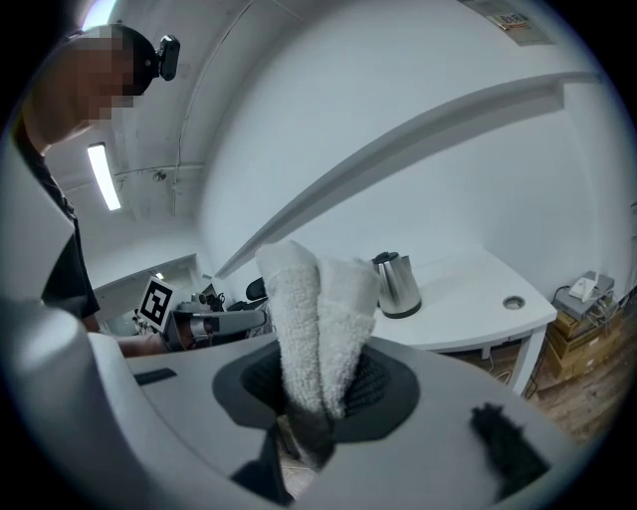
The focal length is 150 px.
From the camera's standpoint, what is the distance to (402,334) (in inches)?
15.01

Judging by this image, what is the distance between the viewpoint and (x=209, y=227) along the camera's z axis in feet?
7.452

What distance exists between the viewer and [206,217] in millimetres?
2262

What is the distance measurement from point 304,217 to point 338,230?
32.0 centimetres

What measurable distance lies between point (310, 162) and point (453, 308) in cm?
97.2

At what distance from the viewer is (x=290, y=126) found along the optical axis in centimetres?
82.6

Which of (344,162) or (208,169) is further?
(208,169)

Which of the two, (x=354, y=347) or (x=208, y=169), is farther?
(x=208, y=169)

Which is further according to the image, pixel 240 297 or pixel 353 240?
pixel 240 297

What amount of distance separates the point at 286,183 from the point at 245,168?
2.003 feet

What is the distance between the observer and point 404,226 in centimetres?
76.5

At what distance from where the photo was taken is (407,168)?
663 millimetres

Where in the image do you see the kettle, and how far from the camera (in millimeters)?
(395, 283), 445 millimeters

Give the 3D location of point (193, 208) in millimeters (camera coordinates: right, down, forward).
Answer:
(-2829, -994, 2758)

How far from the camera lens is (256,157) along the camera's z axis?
1100mm

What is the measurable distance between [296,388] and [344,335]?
0.136ft

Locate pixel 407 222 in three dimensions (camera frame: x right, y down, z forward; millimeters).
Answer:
(491, -165, 750)

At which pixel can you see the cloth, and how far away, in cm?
[315, 317], 7.7 cm

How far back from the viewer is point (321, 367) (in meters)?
0.070
